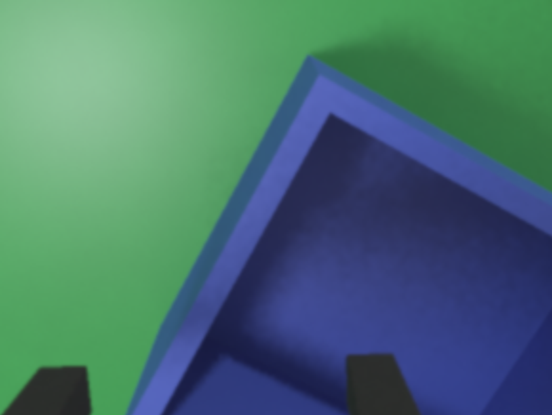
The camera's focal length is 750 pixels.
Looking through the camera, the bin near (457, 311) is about 9 inches away.
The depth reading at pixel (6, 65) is 9 inches.
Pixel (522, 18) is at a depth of 9 inches.
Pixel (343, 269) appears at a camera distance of 9 inches.
